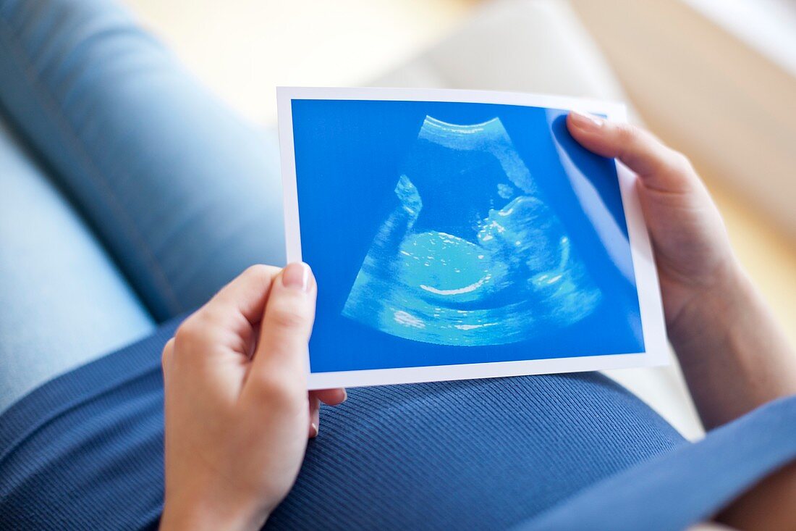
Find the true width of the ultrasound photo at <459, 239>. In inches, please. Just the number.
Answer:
7.4
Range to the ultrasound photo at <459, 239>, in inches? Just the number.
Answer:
18.0
